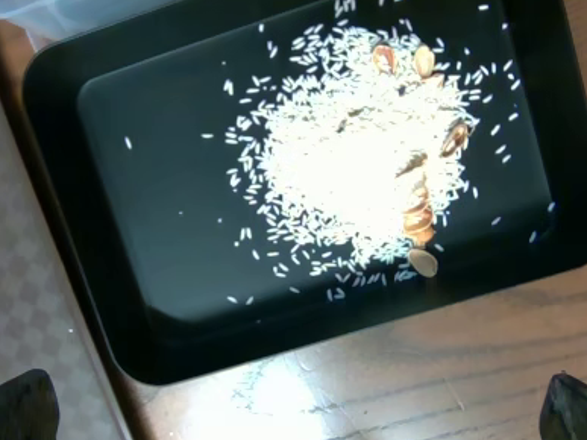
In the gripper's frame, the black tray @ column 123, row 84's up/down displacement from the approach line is 1.3 inches up.
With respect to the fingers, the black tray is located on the left.
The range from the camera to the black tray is 11.3 inches.
